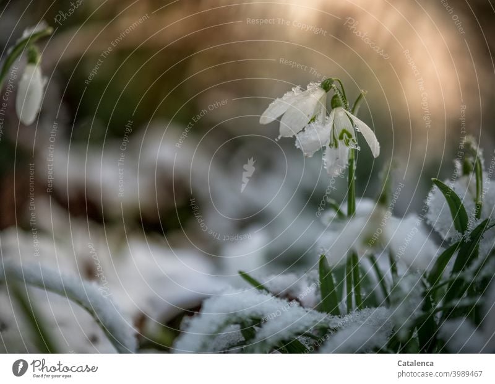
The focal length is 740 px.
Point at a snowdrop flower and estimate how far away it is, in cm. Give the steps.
Position in the image: (378, 237)
Opposite edges: (324, 233), (434, 243)
Size in pixels = √((434 − 324)² + (243 − 233)²) = 110 px
Actual size ≈ 3.4 cm
Depth = focal length × actual size / size in pixels = 740 × 3.4 / 110 = 22.9 cm
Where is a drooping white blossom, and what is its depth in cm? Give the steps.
Position in the image: (336, 139)
Opposite edges: (296, 144), (374, 134)
Size in pixels = √((374 − 296)² + (144 − 134)²) = 79 px
Actual size ≈ 2.2 cm
Depth = focal length × actual size / size in pixels = 740 × 2.2 / 79 = 20.6 cm
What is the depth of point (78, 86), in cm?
22.0
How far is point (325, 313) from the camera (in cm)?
22.2
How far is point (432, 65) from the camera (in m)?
0.23
